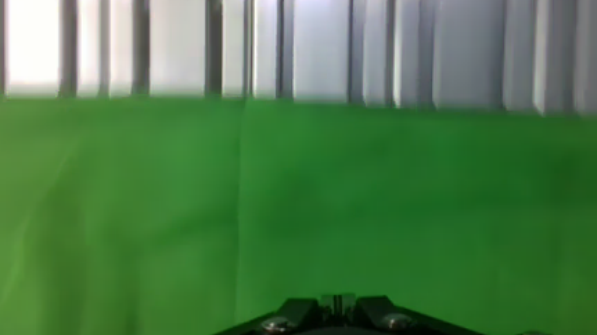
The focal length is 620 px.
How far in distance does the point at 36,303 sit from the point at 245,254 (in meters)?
0.153

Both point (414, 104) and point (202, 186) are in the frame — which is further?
point (202, 186)

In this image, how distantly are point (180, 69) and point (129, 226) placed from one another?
4.38 inches

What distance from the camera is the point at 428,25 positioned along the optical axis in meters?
0.379

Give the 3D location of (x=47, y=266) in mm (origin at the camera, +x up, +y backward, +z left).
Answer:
(-67, -450, 171)

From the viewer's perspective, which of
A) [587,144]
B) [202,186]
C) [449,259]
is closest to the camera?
[587,144]

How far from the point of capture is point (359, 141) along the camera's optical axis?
15.56 inches

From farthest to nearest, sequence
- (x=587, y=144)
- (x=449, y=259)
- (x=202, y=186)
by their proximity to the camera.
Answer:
1. (x=202, y=186)
2. (x=449, y=259)
3. (x=587, y=144)

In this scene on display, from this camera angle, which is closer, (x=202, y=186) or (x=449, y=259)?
(x=449, y=259)

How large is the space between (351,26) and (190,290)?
205 mm

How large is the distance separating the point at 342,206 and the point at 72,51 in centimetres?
20.5

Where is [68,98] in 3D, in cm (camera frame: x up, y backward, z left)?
(4.6, -42.9, 15.2)

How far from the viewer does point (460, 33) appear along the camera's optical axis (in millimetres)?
376

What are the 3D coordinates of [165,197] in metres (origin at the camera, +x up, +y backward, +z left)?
(-0.019, -0.427, 0.088)

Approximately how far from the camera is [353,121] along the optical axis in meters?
0.394

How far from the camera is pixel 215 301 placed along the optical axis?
43.0cm

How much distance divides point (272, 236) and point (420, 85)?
138 millimetres

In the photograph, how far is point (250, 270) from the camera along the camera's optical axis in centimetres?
42.2

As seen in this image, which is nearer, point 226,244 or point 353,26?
point 353,26

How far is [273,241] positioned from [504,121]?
0.549 ft

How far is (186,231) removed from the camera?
0.427 metres

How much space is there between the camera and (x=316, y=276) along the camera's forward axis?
414mm

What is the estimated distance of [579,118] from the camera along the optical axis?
36.8cm
